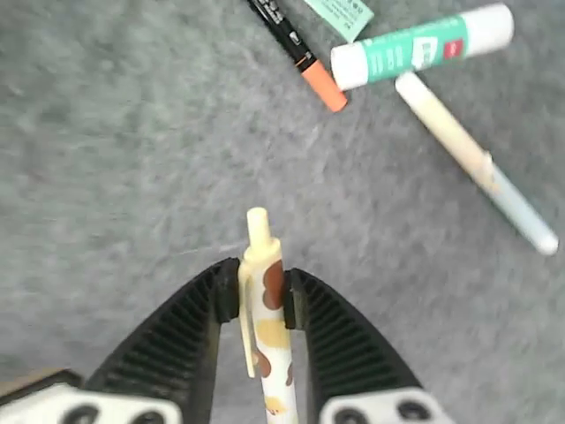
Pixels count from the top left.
**What's the z-distance of the green glue stick near (420, 43) from the camera?**
19.4 centimeters

**What's the z-distance of the orange-capped black marker near (297, 43) from the camera?**
19.8 centimeters

**What's the z-distance of the spotted cream-and-brown pen near (264, 309) from the camera?**
12.8 centimeters

**What's the z-distance of the pale cream-and-blue pen near (478, 164) from the camera?**
22.2 centimeters

**What's the z-distance of the surface at (311, 299) from the camera?**
11.7 centimeters

